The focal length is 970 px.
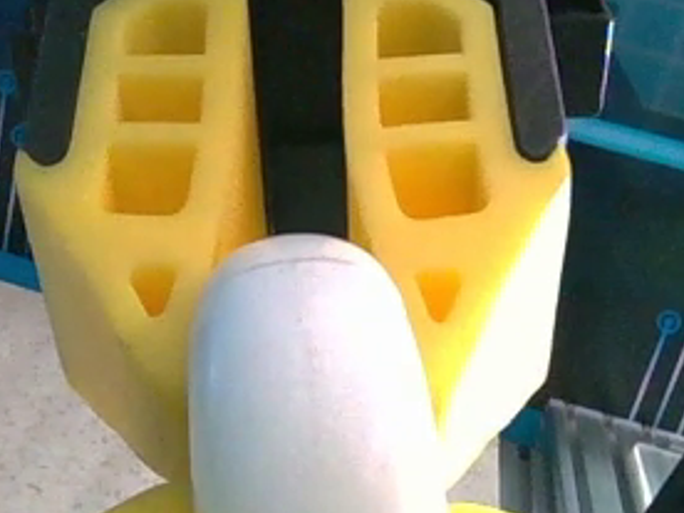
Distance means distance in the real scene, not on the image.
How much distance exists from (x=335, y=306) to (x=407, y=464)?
1.3 cm

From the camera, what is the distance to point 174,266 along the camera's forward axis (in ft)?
0.333

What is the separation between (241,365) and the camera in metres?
0.075

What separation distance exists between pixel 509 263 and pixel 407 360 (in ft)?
0.085

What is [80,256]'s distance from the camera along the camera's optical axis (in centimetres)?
10.2

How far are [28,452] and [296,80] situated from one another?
0.430 meters

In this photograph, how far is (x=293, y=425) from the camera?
2.84 inches

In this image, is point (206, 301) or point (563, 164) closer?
point (206, 301)

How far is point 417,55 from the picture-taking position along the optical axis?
11.7cm

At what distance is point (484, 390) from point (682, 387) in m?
0.662

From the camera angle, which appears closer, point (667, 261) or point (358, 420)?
point (358, 420)

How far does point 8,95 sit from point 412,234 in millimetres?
677

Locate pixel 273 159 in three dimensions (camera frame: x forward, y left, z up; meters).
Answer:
(0.167, 0.012, 0.017)

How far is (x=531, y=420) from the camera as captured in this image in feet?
2.371

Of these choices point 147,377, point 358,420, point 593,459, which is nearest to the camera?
point 358,420

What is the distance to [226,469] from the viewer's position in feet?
0.238

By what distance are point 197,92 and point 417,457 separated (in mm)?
60

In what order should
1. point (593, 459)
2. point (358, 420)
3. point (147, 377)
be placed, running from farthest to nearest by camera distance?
point (593, 459)
point (147, 377)
point (358, 420)

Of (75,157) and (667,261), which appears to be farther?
(667,261)

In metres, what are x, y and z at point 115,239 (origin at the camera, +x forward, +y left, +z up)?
(0.103, 0.024, 0.002)

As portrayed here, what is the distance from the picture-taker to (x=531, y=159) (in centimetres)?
10.8

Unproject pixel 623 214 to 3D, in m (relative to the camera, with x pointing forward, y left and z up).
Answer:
(0.678, -0.196, 0.030)

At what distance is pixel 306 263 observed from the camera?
8.1cm
